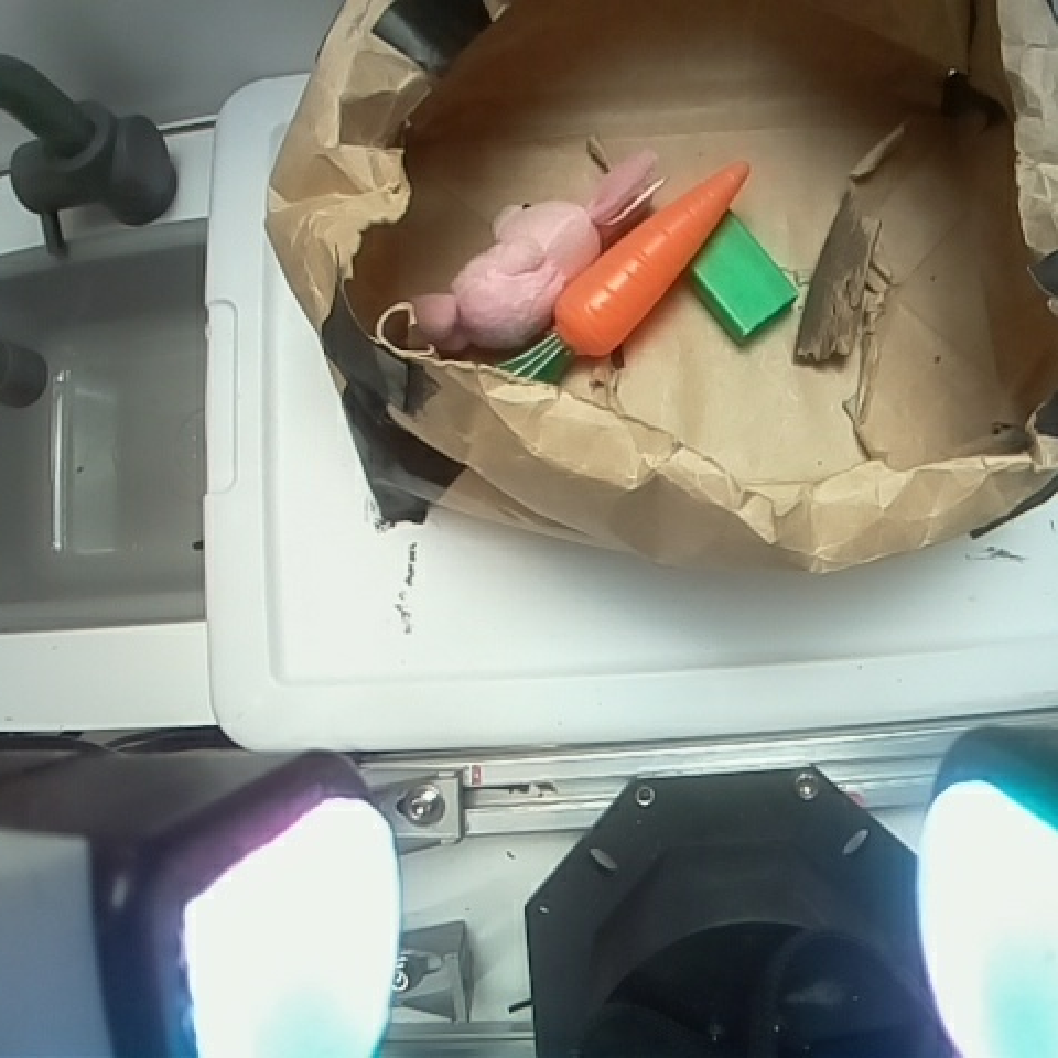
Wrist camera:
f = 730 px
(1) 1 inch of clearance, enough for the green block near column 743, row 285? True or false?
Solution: false
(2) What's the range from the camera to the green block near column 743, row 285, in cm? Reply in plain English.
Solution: In this image, the depth of the green block near column 743, row 285 is roughly 28.7 centimeters.
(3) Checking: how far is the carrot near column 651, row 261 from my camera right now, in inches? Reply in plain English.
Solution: The z-distance from the camera to the carrot near column 651, row 261 is 10.8 inches.
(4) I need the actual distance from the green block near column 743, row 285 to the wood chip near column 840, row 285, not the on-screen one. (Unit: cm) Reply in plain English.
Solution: Going straight from the green block near column 743, row 285 to the wood chip near column 840, row 285 covers 3.8 centimeters.
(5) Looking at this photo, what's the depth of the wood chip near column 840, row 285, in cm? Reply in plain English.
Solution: The wood chip near column 840, row 285 appears at a camera distance of 28.3 centimeters.
